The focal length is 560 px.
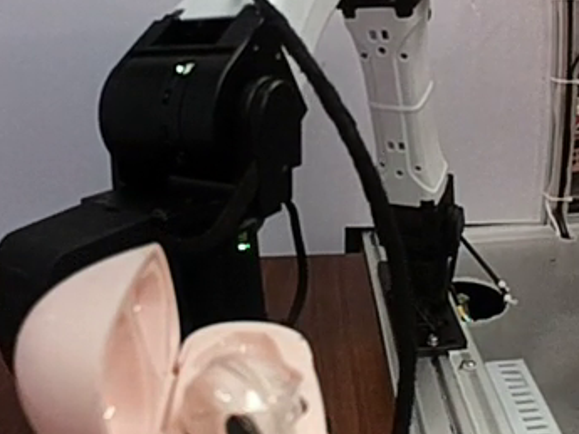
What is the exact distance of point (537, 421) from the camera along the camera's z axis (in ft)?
1.37

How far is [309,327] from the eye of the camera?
590mm

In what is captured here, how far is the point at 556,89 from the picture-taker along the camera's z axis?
719 millimetres

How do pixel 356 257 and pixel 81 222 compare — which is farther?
pixel 356 257

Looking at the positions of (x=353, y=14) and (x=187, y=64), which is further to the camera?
(x=353, y=14)

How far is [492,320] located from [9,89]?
0.72 meters

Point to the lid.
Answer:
[98,369]

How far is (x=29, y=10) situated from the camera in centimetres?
71.1

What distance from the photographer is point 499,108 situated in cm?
74.3

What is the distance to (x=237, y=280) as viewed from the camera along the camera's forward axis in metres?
0.24

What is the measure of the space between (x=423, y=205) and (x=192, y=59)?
345 millimetres

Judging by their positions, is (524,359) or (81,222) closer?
(81,222)

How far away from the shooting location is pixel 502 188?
78.3 cm

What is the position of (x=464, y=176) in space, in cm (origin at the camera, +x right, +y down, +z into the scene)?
(24.9, -5.4, 77.8)

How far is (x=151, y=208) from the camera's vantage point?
0.688 feet

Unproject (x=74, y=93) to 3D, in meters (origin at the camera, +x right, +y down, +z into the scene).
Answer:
(-0.307, -0.176, 0.752)

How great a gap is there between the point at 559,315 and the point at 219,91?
1.645 ft

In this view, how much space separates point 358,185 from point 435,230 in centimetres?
27.8
